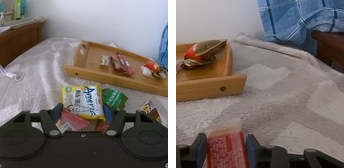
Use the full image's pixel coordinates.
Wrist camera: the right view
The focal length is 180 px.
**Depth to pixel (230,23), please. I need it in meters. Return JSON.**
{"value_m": 0.627}

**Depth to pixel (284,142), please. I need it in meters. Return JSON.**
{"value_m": 0.175}

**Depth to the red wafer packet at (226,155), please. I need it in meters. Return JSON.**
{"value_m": 0.121}

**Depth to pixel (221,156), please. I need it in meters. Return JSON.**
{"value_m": 0.120}

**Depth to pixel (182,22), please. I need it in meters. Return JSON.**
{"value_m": 0.580}

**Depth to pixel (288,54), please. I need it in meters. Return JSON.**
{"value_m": 0.426}

